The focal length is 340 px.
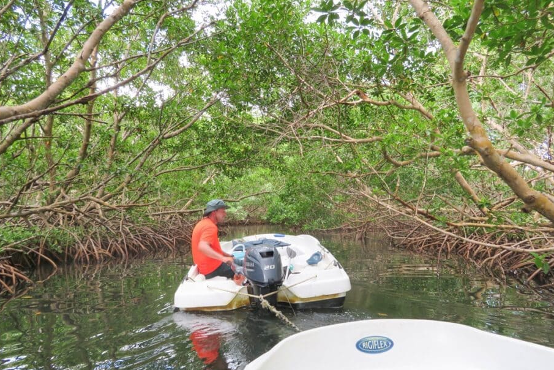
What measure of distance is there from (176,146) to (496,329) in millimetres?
7851

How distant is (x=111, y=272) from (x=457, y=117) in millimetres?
7359

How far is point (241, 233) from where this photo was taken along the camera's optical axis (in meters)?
17.3

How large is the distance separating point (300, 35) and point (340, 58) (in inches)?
29.3

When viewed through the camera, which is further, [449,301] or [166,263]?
[166,263]

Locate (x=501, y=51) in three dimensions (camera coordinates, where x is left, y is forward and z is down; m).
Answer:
(-1.69, 2.53, -1.00)

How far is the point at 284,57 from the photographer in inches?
213

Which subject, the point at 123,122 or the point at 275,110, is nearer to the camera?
the point at 275,110

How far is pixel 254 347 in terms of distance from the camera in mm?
3367

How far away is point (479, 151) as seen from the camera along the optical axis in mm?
2014

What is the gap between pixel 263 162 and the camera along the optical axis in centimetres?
922

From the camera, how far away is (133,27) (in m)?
7.76

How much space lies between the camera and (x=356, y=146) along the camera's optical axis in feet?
21.3

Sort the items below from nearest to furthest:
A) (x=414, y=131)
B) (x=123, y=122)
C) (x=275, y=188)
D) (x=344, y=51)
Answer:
1. (x=414, y=131)
2. (x=344, y=51)
3. (x=123, y=122)
4. (x=275, y=188)

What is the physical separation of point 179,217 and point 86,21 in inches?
325

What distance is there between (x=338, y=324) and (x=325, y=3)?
104 inches

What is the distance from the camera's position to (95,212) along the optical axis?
869 centimetres

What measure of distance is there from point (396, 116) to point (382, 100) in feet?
2.75

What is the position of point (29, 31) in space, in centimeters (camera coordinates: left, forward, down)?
(359, 507, -223)

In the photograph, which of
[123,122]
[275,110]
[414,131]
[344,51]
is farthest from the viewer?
[123,122]

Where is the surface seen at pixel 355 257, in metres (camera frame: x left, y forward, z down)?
(-2.03, 8.76, 1.88)

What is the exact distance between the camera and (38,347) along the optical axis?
348cm

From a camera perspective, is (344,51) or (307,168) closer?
(344,51)
